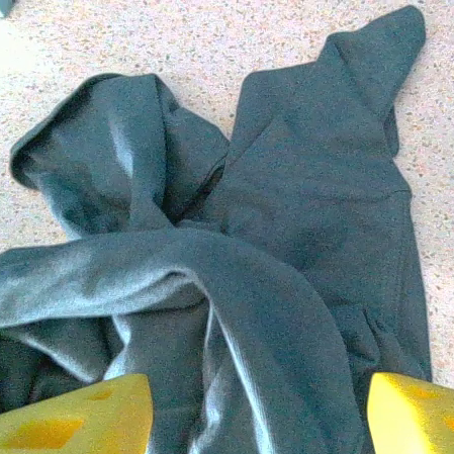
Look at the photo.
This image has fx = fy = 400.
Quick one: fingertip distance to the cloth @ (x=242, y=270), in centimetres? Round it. About 6 centimeters.
